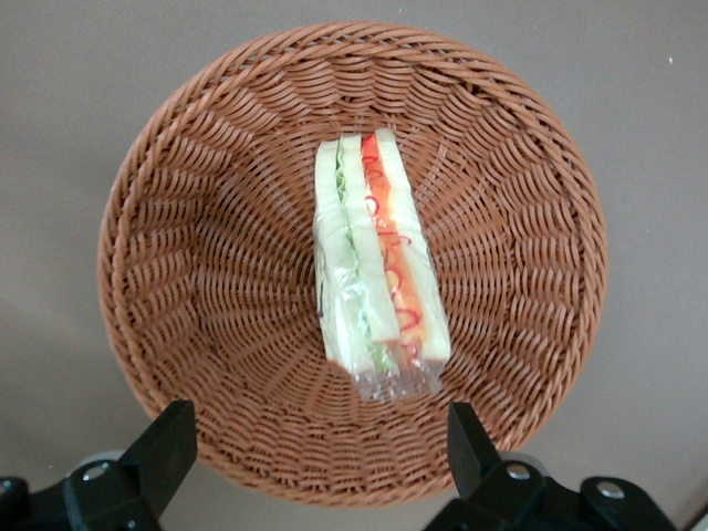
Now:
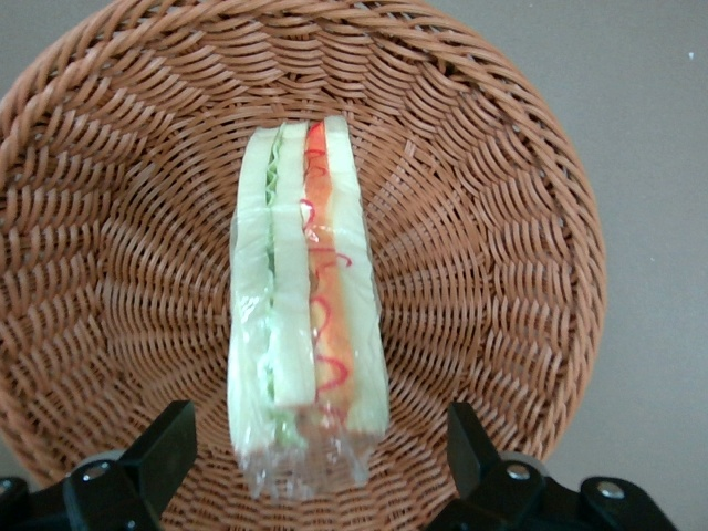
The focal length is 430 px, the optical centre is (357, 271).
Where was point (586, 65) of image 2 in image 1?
[584, 74]
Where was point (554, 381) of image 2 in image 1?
[569, 332]
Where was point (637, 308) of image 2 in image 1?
[637, 272]
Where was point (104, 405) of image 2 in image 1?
[203, 371]
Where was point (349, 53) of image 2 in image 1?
[394, 80]
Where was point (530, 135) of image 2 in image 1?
[540, 136]
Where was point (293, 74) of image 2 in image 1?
[348, 97]
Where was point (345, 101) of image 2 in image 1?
[389, 115]
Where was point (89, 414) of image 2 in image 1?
[193, 378]
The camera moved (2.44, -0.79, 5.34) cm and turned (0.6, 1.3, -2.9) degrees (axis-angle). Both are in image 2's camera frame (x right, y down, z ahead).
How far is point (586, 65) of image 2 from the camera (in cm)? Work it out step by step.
Same point in image 1: (584, 74)
Lens distortion: small
With the camera's turn undone = (584, 74) rotated by (-0.6, -1.3, 2.9) degrees = (580, 93)
Disparity in y = 93 - 65 = 28 px
Pixels from centre = 93 - 271 = -178 px
Depth = (focal length * move down - pixels from centre * move ahead) / disparity = (430 * (-0.79) - (-178) * 5.34) / 28 = (-339.7 - (-950.52)) / 28 = 610.82 / 28 = 21.8 cm
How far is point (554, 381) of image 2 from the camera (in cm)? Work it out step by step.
Same point in image 1: (569, 332)
Lens distortion: small
With the camera's turn undone = (569, 332) rotated by (-0.6, -1.3, 2.9) degrees = (554, 346)
Disparity in y = 346 - 381 = -35 px
Pixels from centre = 346 - 271 = 75 px
Depth = (focal length * move down - pixels from centre * move ahead) / disparity = (430 * (-0.79) - 75 * 5.34) / (-35) = (-339.7 - 400.5) / (-35) = -740.2 / (-35) = 21.1 cm
